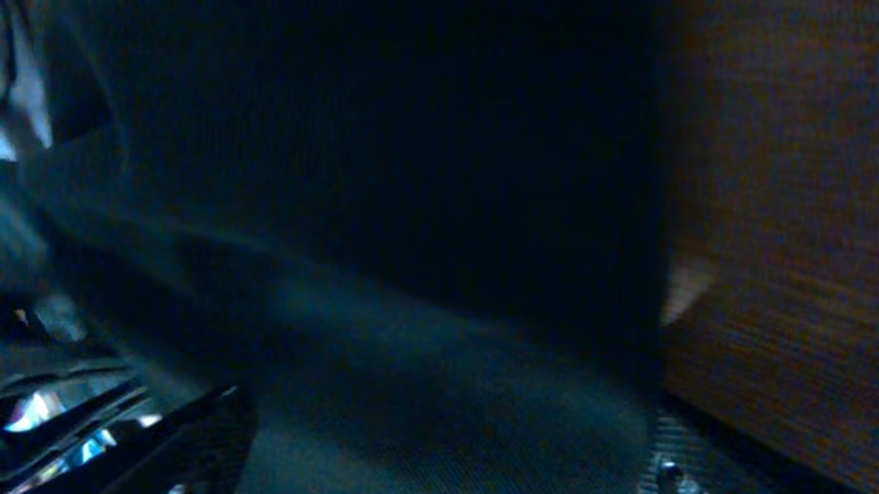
* **offset from gripper axis to the grey garment near (346, 191):** left 0.02 m and up 0.04 m
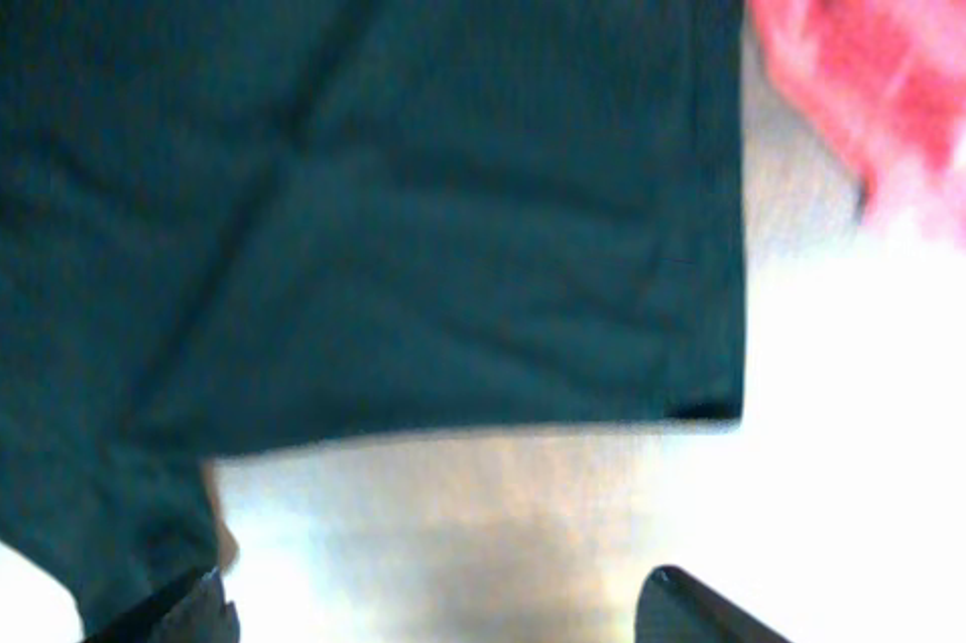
* **offset from gripper axis to the red garment near (932, 83):** right 0.19 m and up 0.06 m
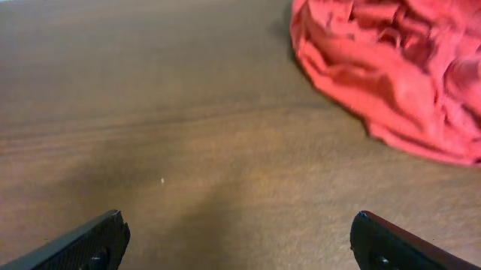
* **offset from gripper axis to the red garment near (388, 55):** right 0.15 m and up 0.04 m
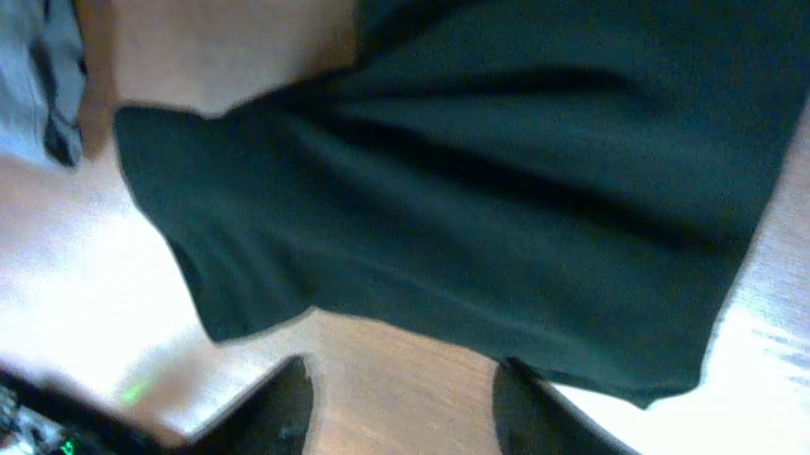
* **offset from gripper axis to the grey garment near (41, 38):** left 0.23 m and up 0.07 m
